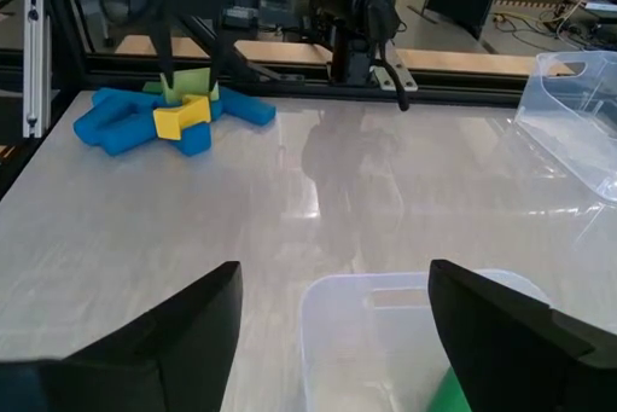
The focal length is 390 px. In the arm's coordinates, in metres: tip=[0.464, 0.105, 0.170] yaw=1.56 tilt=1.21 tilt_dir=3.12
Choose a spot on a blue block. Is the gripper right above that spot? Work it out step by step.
Blue block: pixel (243, 106)
Where the gripper would land: below the picture
Offset right in the picture ~ -0.072 m
Offset up in the picture ~ 0.365 m
Picture right, in the arm's axes = (cos(yaw), sin(yaw)) = (cos(1.56), sin(1.56)) = (0.011, 1.000)
Picture up, in the arm's axes = (-sin(yaw), cos(yaw)) = (-1.000, 0.011)
Move = offset right * picture right + offset up * picture up = -0.072 * (0.011, 1.000) + 0.365 * (-1.000, 0.011) = (-0.366, -0.068) m
Target = tip + move = (0.464, 0.105) + (-0.366, -0.068) = (0.098, 0.037) m
Length of the move = sqrt((-0.366)**2 + (-0.068)**2) = 0.372 m
Lined up (within 0.02 m)? 0.372 >= 0.02, so no
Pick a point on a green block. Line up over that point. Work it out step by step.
Green block: pixel (192, 79)
Where the gripper would land: below the picture
Offset right in the picture ~ -0.130 m
Offset up in the picture ~ 0.373 m
Picture right, in the arm's axes = (cos(yaw), sin(yaw)) = (cos(1.56), sin(1.56)) = (0.011, 1.000)
Picture up, in the arm's axes = (-sin(yaw), cos(yaw)) = (-1.000, 0.011)
Move = offset right * picture right + offset up * picture up = -0.130 * (0.011, 1.000) + 0.373 * (-1.000, 0.011) = (-0.374, -0.126) m
Target = tip + move = (0.464, 0.105) + (-0.374, -0.126) = (0.090, -0.021) m
Length of the move = sqrt((-0.374)**2 + (-0.126)**2) = 0.395 m
Lined up before the move (within 0.02 m)? 0.395 >= 0.02, so no
